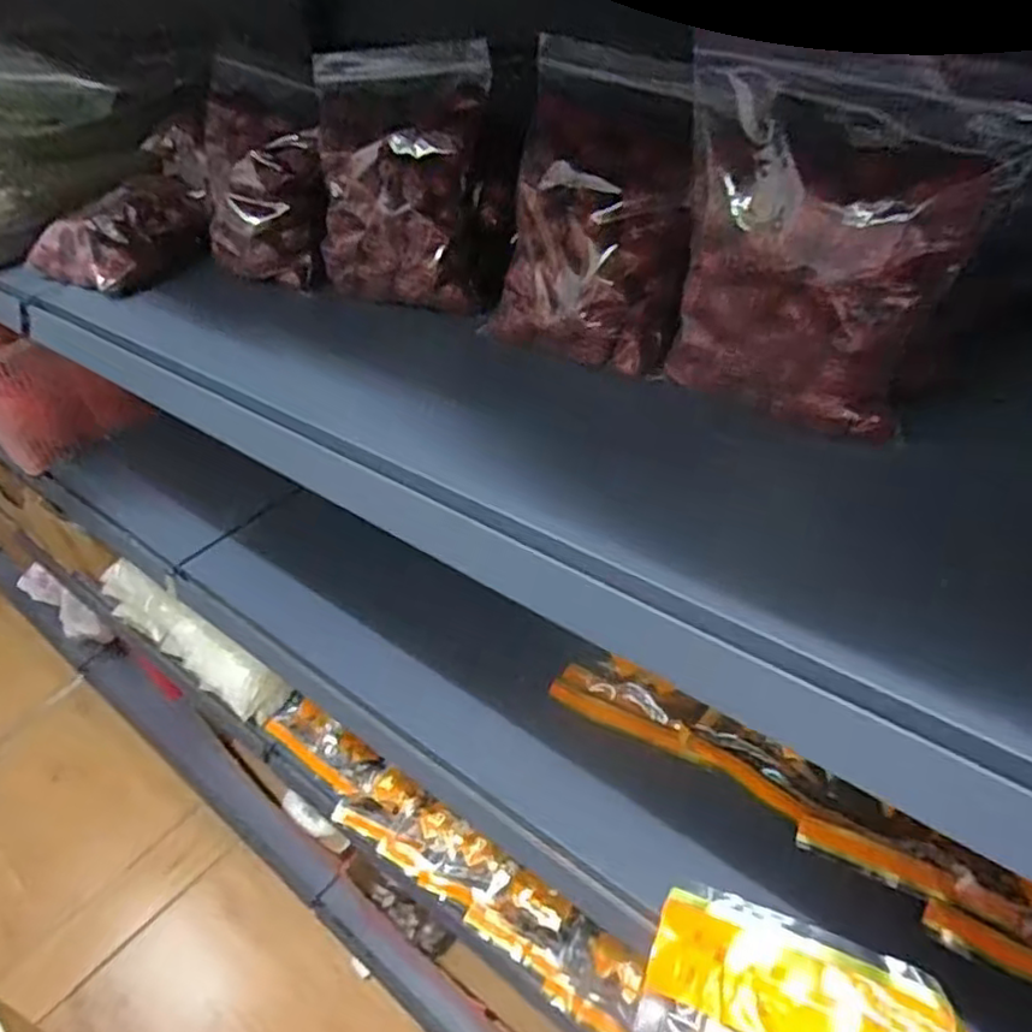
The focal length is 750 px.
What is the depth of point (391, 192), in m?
0.48
